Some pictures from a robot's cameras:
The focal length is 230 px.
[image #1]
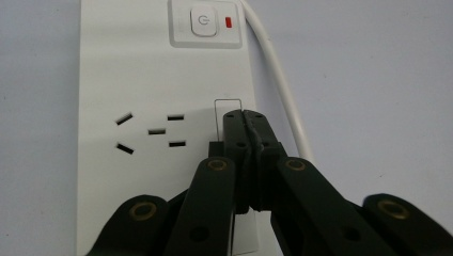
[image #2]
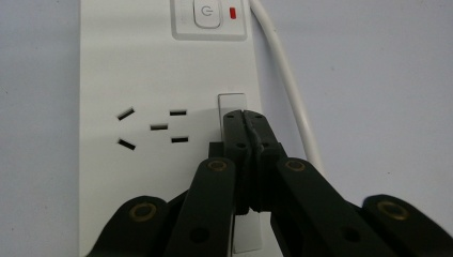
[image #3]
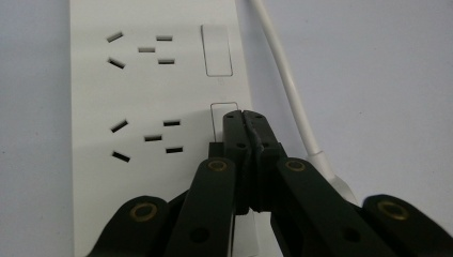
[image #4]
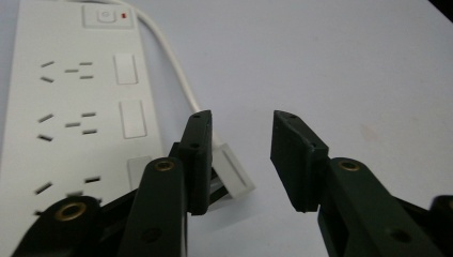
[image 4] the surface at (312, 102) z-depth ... 25.0 cm
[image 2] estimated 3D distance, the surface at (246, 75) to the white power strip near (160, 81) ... 4.3 cm
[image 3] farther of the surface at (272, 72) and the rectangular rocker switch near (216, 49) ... the surface at (272, 72)
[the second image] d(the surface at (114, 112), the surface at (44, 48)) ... 6.4 cm
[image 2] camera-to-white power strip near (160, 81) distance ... 11.0 cm
